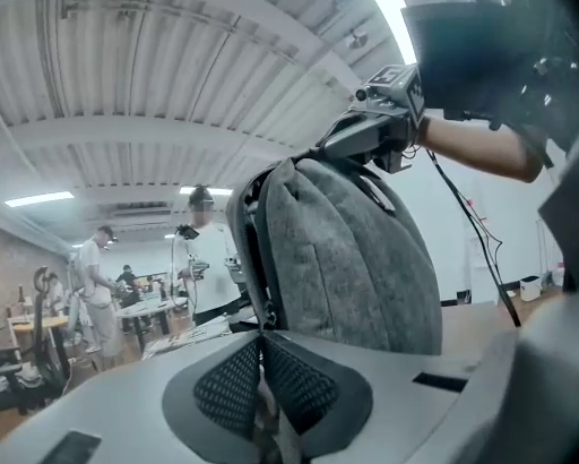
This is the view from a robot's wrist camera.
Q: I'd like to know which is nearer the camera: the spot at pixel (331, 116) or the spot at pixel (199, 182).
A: spot at pixel (331, 116)
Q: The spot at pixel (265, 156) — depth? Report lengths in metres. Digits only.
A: 2.63
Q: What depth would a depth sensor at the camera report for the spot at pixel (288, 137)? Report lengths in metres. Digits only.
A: 2.84
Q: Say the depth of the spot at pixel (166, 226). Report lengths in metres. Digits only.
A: 4.03
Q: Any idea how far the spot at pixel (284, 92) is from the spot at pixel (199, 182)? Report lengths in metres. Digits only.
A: 2.50
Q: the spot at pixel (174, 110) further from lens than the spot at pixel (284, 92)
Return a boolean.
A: false
